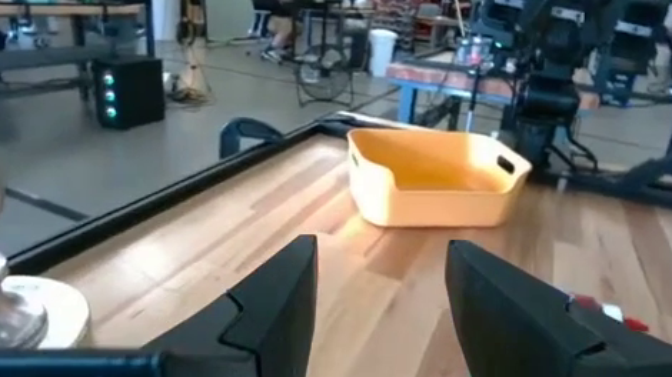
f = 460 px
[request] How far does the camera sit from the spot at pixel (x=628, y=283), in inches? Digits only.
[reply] 18
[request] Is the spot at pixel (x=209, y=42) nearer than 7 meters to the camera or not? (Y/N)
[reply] Y
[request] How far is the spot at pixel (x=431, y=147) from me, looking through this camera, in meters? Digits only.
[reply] 0.63
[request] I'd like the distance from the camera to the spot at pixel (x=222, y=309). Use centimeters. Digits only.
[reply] 7
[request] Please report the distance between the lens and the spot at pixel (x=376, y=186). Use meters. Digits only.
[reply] 0.50
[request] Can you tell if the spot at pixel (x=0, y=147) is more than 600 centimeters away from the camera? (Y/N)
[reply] N
